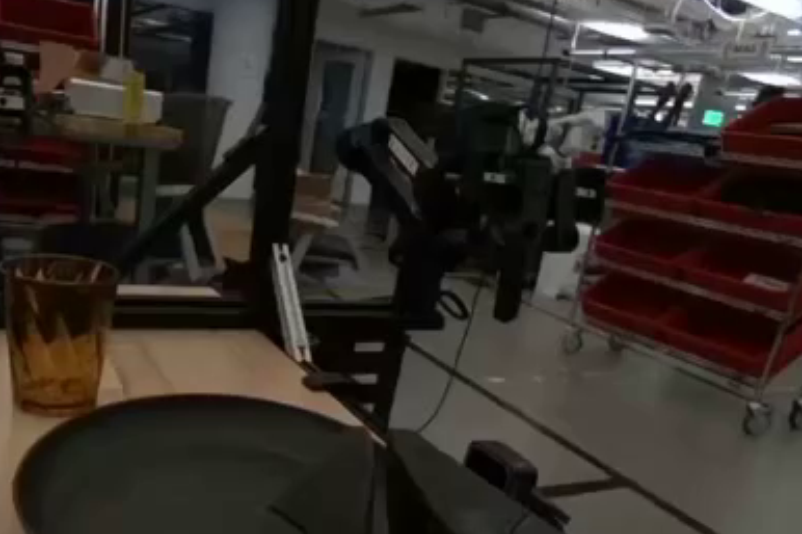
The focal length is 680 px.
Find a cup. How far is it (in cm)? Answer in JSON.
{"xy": [61, 287], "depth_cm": 49.9}
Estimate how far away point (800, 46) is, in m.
5.03
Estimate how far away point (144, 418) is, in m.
0.49
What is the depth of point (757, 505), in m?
2.86
